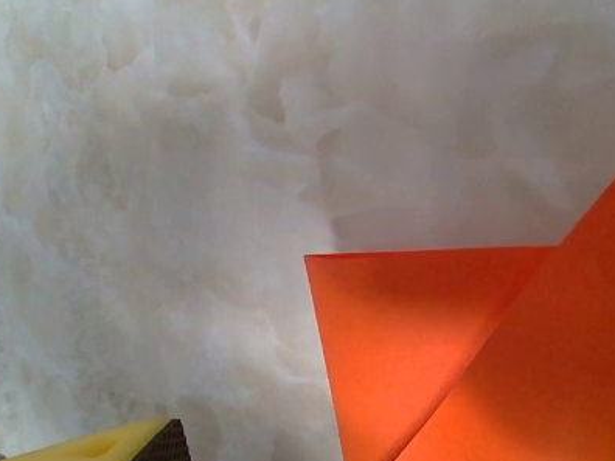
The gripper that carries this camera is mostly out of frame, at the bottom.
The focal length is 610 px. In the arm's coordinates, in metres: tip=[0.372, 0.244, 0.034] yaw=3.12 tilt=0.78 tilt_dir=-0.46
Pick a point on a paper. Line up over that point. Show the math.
Paper: pixel (525, 413)
Spot straight below the gripper: (439, 428)
Offset right in the picture ≈ 0.015 m
Offset up in the picture ≈ 0.006 m
Picture right, in the arm's axes = (cos(yaw), sin(yaw)) = (cos(3.12), sin(3.12)) = (-1.000, 0.022)
Picture up, in the arm's axes = (-sin(yaw), cos(yaw)) = (-0.022, -1.000)
Move = offset right × picture right + offset up × picture up = 0.015 × (-1.000, 0.022) + 0.006 × (-0.022, -1.000) = (-0.015, -0.006) m
Target = tip + move = (0.372, 0.244) + (-0.015, -0.006) = (0.357, 0.238) m
Distance to move = √((-0.015)² + (-0.006)²) = 0.016 m
Lined up already (within 0.02 m)? 0.016 < 0.02, so yes
